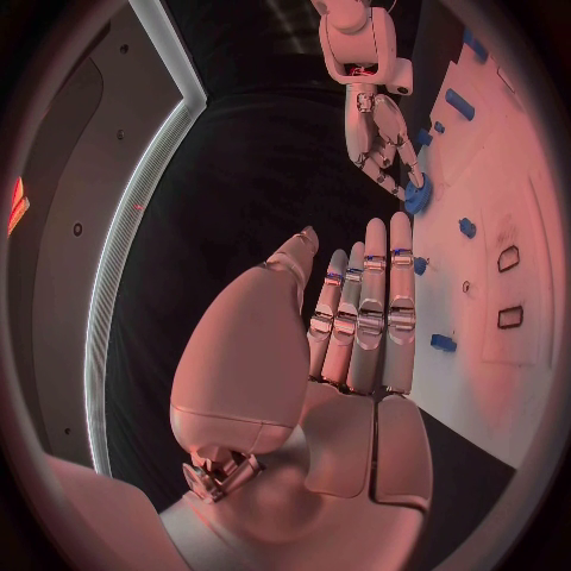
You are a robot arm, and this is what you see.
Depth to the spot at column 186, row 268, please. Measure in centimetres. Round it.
Somewhere near 67 cm.
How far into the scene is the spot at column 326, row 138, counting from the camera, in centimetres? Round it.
Depth: 68 cm.
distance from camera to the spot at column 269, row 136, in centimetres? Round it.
The depth is 74 cm.
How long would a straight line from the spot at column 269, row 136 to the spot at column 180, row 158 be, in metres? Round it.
I get 0.68 m.
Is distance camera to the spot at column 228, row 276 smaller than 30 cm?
No
